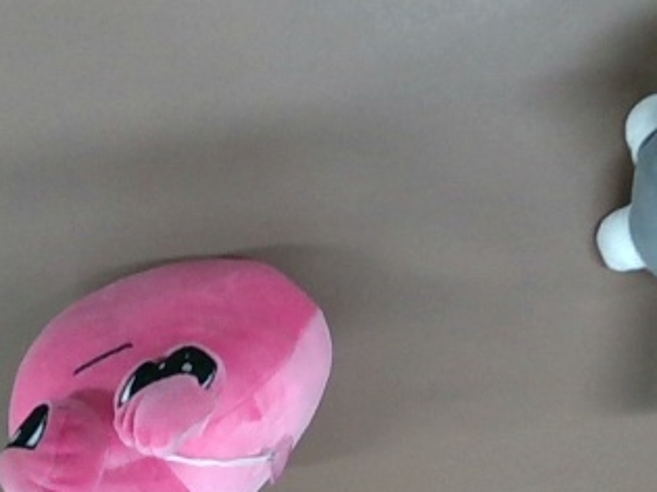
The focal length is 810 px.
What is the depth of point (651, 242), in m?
0.47
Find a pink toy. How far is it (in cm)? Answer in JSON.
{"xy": [163, 399], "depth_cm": 34.3}
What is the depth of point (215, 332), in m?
0.41
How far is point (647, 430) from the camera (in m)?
0.55
